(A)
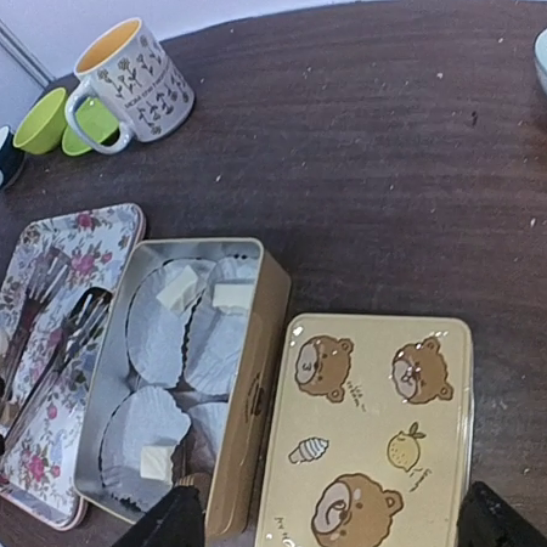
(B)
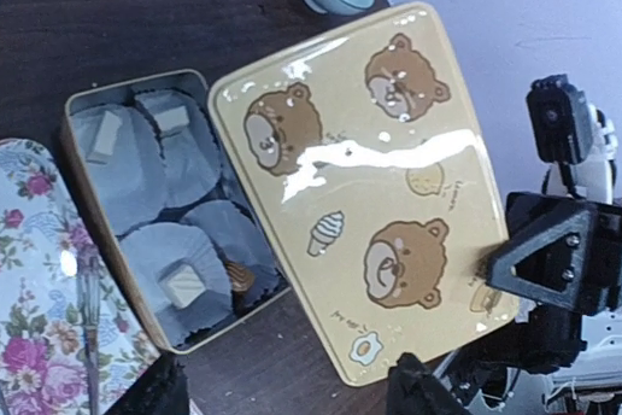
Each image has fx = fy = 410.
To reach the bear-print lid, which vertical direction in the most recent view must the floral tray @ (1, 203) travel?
up
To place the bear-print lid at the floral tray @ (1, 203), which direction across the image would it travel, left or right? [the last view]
left
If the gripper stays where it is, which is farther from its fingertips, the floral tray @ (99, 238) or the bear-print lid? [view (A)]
the floral tray
